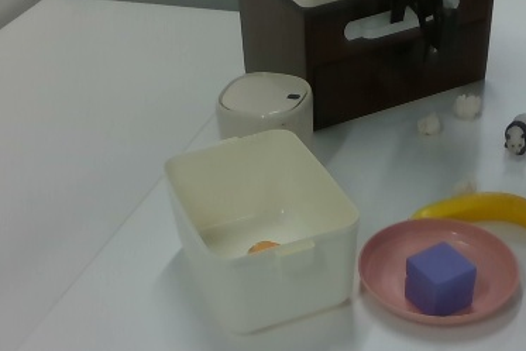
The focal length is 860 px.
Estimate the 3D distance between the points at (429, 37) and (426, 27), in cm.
1.6
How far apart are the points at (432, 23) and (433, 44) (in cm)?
3.1
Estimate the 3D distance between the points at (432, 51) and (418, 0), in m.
0.081
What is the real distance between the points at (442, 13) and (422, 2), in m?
0.045
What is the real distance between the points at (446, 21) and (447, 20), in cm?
0.3
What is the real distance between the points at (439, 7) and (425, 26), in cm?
3.8
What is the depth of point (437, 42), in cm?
123.4
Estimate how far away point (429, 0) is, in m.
1.214
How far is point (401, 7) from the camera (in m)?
1.320
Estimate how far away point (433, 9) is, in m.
1.217
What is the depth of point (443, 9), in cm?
120.8
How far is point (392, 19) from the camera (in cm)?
133.1
